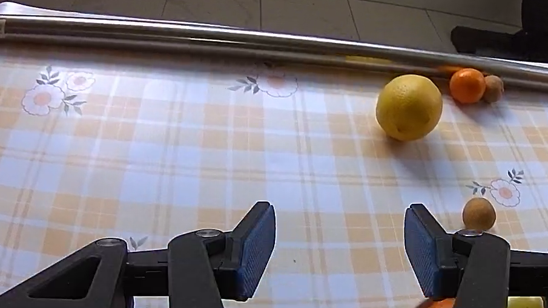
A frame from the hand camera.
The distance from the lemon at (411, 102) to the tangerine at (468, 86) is 0.107 metres.
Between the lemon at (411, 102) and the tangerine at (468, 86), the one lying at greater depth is the tangerine.
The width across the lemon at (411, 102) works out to 0.056 metres.
